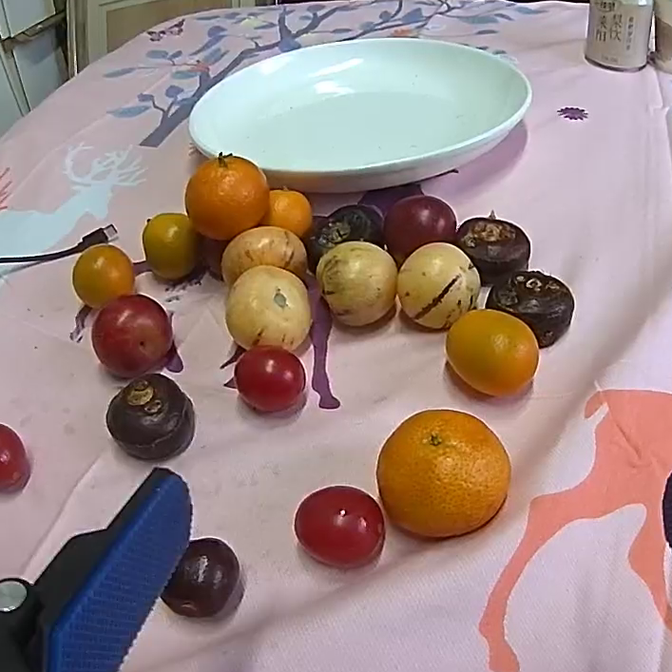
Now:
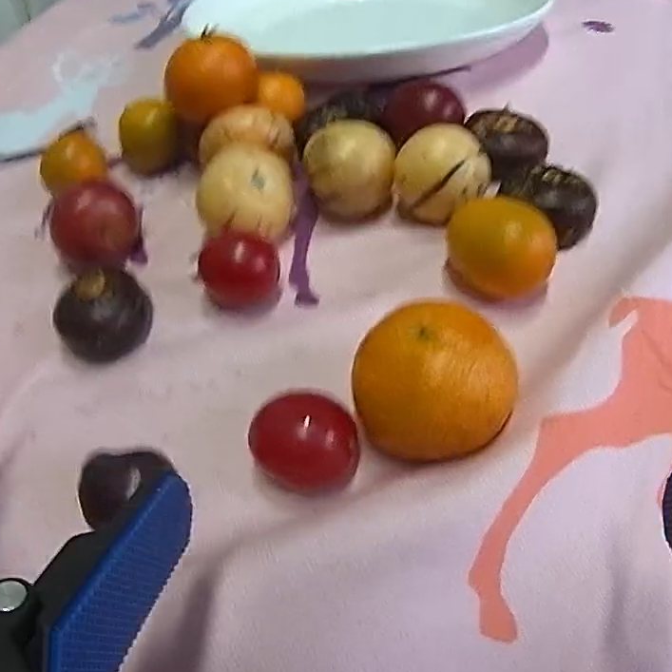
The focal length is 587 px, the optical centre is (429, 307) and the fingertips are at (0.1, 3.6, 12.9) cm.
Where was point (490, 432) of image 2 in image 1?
[490, 513]
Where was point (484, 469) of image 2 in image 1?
[486, 542]
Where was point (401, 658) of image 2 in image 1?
out of view
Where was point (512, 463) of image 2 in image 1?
[509, 536]
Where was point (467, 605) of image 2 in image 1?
[477, 648]
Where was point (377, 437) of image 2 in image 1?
[399, 521]
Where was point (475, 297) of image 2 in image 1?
[471, 396]
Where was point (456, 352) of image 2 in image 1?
[461, 453]
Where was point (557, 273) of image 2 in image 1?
[540, 370]
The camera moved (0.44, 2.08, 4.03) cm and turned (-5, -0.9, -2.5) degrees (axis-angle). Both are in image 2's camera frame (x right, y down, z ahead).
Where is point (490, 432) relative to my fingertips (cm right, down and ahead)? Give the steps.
In image 1: (490, 513)
Lens distortion: too large to triangulate
Depth by eye ≈ 15.9 cm
Right of the camera = (x − centre x) × depth / focal length = (490 − 429) × 15.9 / 587 = 1.7 cm
Down from the camera = (y − centre y) × depth / focal length = (432 − 307) × 15.9 / 587 = 3.4 cm
Offset = (right, down, depth) − fingertips = (1.7, 3.4, 15.9) − (0.1, 3.6, 12.9) = (1.6, -0.2, 3.0) cm
Between the fingers? no
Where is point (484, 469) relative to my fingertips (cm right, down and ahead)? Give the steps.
In image 1: (486, 542)
Lens distortion: too large to triangulate
Depth by eye ≈ 15.7 cm
Right of the camera = (x − centre x) × depth / focal length = (484 − 429) × 15.7 / 587 = 1.5 cm
Down from the camera = (y − centre y) × depth / focal length = (469 − 307) × 15.7 / 587 = 4.3 cm
Offset = (right, down, depth) − fingertips = (1.5, 4.3, 15.7) − (0.1, 3.6, 12.9) = (1.4, 0.7, 2.8) cm
Between the fingers? no
